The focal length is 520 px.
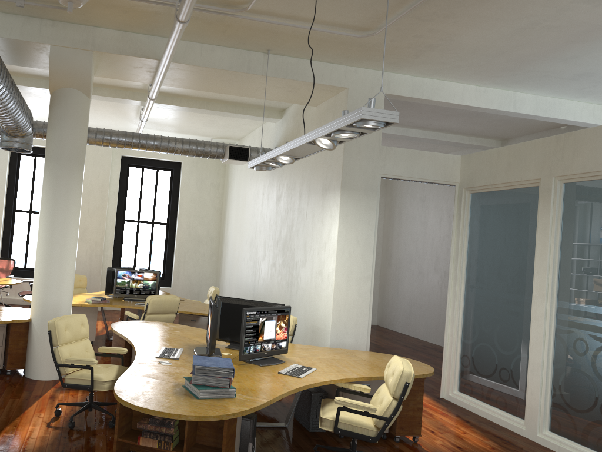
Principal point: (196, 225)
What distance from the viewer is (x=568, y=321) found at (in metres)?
5.57

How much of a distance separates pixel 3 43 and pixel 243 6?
3.01 metres

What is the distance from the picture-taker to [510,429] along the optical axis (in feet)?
20.0

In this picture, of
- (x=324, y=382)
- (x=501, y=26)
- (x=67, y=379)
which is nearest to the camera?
(x=324, y=382)

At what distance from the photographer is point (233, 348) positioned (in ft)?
18.9

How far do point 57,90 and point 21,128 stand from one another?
59.5 inches

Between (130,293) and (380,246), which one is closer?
(130,293)

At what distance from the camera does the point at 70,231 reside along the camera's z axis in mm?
6698

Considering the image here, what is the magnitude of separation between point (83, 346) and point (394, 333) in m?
9.93

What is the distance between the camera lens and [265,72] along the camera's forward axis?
22.5ft

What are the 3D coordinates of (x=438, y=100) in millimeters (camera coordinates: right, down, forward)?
(3398, -1754, 7319)

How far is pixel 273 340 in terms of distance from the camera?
5348 mm

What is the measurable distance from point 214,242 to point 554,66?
8.64 meters

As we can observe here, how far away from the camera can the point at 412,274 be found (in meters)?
13.1

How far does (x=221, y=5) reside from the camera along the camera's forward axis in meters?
5.60

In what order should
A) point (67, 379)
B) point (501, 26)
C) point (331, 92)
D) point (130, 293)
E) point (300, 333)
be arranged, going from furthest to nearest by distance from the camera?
1. point (130, 293)
2. point (300, 333)
3. point (331, 92)
4. point (501, 26)
5. point (67, 379)

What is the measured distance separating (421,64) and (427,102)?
2.63ft

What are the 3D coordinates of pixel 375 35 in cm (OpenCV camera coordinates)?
(207, -220, 603)

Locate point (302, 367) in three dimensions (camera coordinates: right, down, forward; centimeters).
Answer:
(103, 138, 510)

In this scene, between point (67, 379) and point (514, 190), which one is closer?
point (67, 379)

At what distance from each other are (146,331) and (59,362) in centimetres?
152

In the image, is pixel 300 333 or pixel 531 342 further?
pixel 300 333

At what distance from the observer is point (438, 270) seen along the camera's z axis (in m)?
12.1
